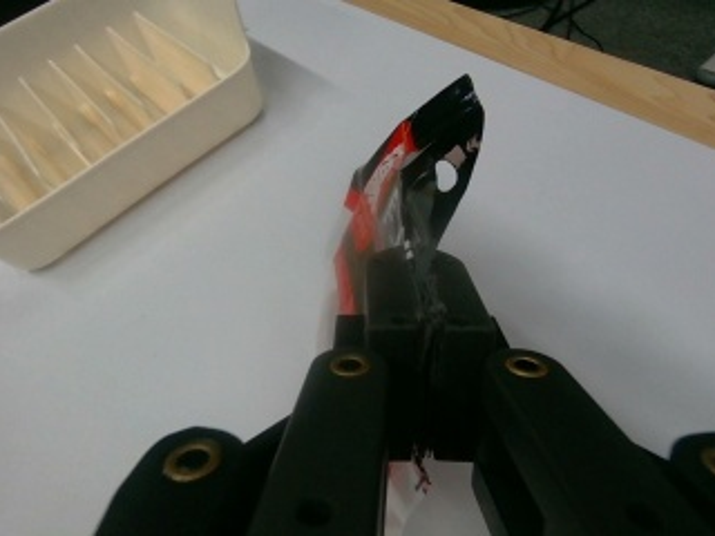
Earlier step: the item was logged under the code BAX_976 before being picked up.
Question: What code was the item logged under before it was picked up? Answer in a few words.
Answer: BAX_976

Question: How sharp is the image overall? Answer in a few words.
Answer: Slightly soft and blurry

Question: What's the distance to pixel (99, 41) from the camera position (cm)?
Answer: 38.8 centimeters

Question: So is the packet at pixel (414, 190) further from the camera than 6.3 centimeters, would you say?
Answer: yes

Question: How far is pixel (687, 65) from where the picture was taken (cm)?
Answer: 120.3 centimeters

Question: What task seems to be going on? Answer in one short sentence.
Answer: A gripper is picking up or moving a small plastic packet above a table.

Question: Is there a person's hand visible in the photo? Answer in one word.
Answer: No

